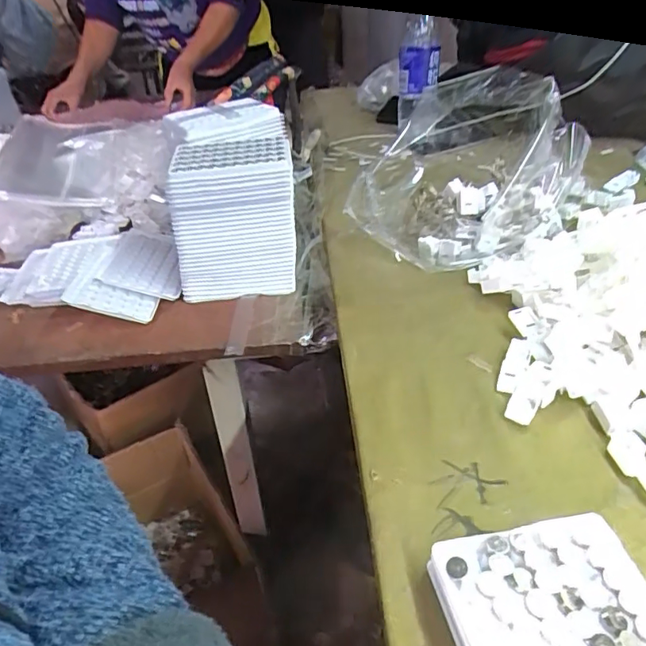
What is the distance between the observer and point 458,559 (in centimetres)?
26.4

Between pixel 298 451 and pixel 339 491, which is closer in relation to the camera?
pixel 339 491

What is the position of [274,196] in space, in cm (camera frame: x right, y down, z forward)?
(-4.9, -12.9, 54.0)

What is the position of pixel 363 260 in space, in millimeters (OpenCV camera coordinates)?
(44, -67, 565)

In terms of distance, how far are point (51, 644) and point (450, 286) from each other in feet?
1.367

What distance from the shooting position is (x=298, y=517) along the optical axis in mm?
1095

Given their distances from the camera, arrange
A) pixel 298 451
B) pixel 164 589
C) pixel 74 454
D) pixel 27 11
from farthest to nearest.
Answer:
pixel 27 11
pixel 298 451
pixel 74 454
pixel 164 589

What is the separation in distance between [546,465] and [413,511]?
9.2cm

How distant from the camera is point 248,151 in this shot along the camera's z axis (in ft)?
1.879

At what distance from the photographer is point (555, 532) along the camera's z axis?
275 mm

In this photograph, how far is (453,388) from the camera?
0.398m

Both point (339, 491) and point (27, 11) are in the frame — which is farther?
point (27, 11)

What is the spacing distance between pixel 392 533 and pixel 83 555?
6.57 inches

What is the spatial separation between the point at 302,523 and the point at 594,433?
82.0cm

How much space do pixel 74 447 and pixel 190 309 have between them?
274mm

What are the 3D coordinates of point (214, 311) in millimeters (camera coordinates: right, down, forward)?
(-121, -13, 587)

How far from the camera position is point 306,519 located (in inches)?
42.09

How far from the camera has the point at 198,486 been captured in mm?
1061

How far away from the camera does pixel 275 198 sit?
54.1 cm

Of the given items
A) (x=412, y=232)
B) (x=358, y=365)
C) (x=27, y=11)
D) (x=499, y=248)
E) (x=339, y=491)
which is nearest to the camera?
(x=358, y=365)

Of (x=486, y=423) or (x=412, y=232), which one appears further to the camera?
(x=412, y=232)

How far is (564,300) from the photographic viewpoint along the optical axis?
0.432m

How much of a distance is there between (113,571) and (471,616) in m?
0.172
